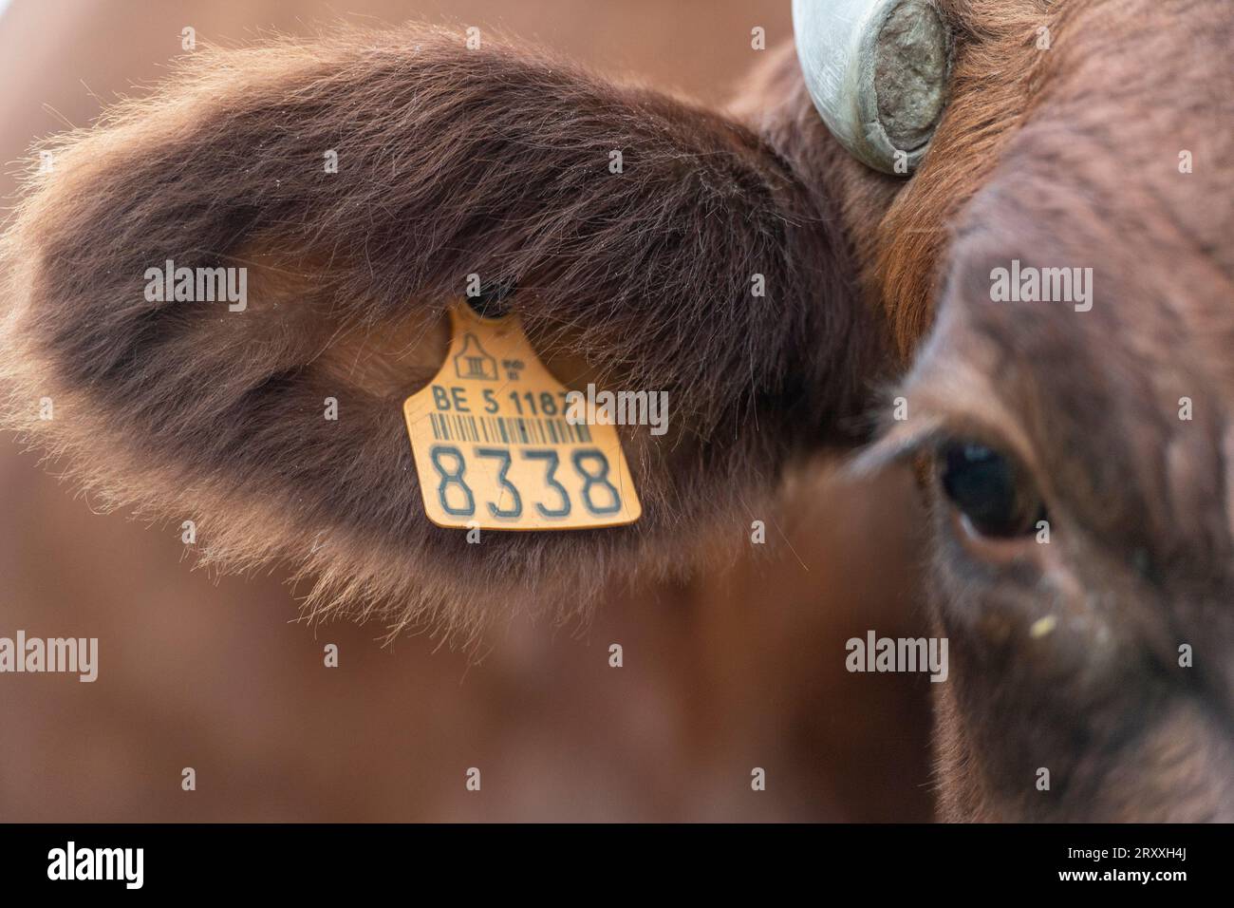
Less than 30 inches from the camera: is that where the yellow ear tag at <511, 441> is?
Yes

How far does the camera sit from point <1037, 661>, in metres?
0.417

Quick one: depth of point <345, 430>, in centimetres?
47.9

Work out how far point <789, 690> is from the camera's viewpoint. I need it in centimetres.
61.4

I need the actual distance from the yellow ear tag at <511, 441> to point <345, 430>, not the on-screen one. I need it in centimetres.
4.2

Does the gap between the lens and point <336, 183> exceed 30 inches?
No

